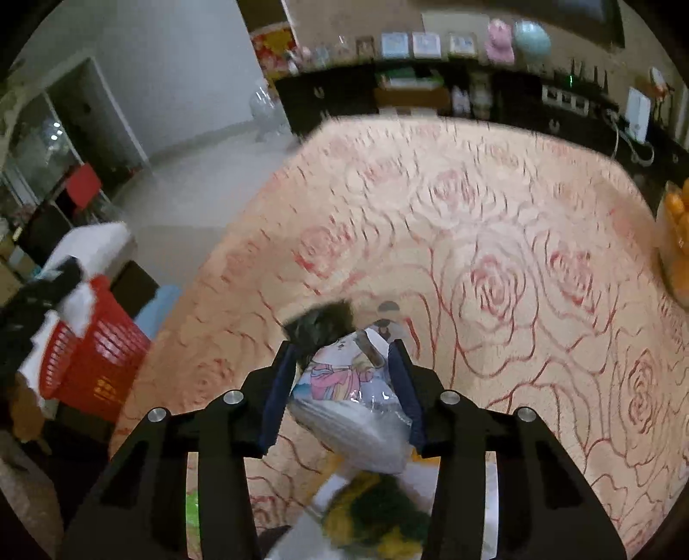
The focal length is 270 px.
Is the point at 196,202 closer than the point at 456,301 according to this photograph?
No

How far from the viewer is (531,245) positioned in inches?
8.48

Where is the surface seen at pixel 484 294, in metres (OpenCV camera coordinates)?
(0.119, 0.009, 0.199)

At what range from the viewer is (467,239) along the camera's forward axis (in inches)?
9.30

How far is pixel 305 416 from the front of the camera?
3.53 inches

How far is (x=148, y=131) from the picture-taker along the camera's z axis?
7.197 feet

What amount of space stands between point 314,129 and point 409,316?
1.399 meters

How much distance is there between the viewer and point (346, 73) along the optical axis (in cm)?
96.8

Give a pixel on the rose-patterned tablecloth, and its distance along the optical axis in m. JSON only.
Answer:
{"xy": [473, 241], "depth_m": 0.234}

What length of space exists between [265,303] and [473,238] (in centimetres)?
21.0

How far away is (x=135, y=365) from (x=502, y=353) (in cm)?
40.9

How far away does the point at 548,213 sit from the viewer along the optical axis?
0.766 feet

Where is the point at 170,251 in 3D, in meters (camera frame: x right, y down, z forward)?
(-0.853, -0.161, 1.114)

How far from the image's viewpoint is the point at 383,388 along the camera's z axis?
8.7cm

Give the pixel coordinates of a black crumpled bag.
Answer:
(321, 323)

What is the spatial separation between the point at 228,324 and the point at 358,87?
126.5 centimetres

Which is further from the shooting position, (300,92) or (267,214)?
(300,92)

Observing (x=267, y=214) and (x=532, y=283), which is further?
(x=267, y=214)

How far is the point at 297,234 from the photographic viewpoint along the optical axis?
0.952 ft

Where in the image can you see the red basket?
(90, 349)
